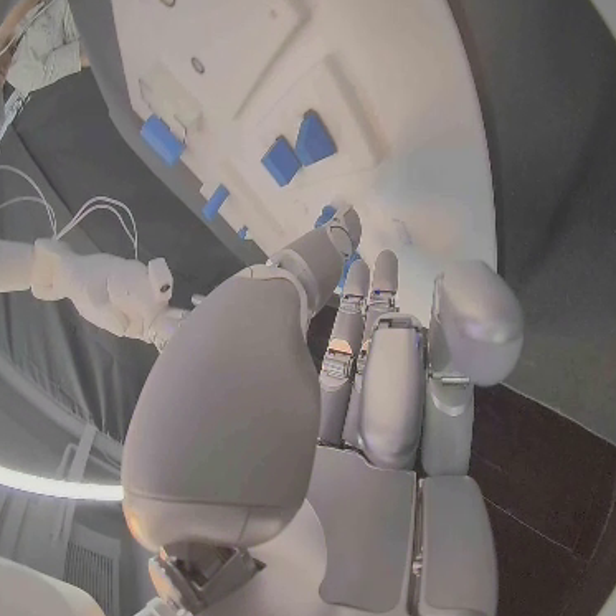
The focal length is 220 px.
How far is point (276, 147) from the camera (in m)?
0.13
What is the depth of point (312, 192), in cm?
17.4
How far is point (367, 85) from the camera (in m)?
0.08
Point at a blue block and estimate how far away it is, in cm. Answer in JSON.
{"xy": [281, 161], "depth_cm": 13.4}
